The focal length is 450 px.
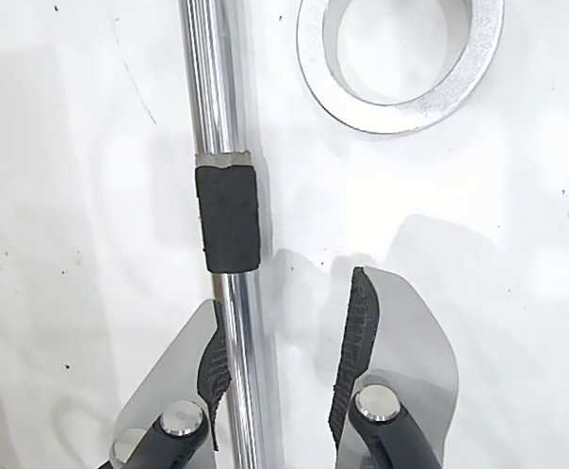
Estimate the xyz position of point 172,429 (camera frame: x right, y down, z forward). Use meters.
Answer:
(-0.021, 0.035, 0.078)

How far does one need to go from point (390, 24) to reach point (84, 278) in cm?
14.7

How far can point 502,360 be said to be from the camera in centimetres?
13.5

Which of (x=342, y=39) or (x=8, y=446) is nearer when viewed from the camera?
(x=342, y=39)

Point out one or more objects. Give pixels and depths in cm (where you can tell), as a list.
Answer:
- metal ring (401, 37)
- steel rod (207, 6): 13.3 cm

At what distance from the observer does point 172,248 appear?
169 millimetres

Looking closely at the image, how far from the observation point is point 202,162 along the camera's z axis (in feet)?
0.458

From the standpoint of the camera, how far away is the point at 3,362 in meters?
0.216

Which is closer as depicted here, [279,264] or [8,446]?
[279,264]

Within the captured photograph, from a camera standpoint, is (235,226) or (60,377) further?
(60,377)

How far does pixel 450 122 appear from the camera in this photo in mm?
129

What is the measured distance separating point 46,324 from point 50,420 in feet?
0.176

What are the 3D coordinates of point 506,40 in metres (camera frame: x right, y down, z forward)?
(0.057, -0.050, 0.121)

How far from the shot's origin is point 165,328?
17.8cm

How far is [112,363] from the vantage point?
19.1cm

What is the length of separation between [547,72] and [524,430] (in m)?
0.107

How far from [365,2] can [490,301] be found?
0.092 meters

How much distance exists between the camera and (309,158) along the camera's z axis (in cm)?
14.5
